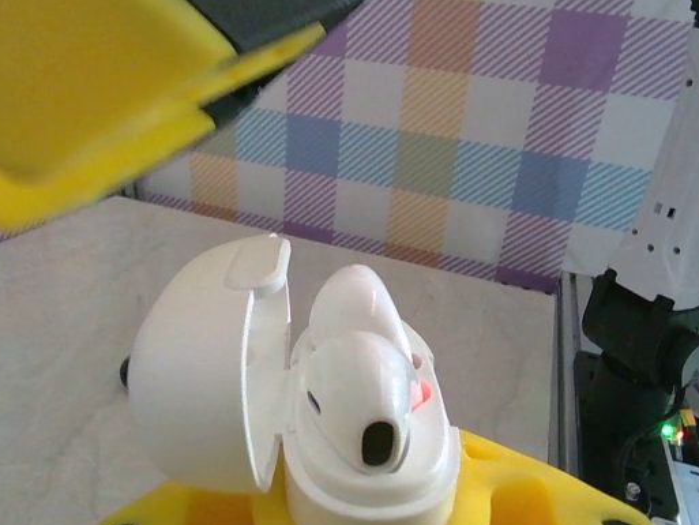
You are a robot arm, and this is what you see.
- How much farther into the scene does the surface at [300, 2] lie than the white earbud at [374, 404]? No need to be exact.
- approx. 0.02m
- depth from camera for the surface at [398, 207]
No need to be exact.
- approx. 0.81m
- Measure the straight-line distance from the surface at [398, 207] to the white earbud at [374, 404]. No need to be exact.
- approx. 0.77m
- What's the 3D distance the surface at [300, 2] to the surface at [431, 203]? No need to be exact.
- approx. 0.72m
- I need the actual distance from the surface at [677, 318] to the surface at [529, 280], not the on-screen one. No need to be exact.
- approx. 0.41m
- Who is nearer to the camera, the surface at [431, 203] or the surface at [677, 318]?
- the surface at [677, 318]
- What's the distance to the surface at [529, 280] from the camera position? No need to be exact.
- approx. 0.79m
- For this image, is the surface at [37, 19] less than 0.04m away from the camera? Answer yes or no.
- no
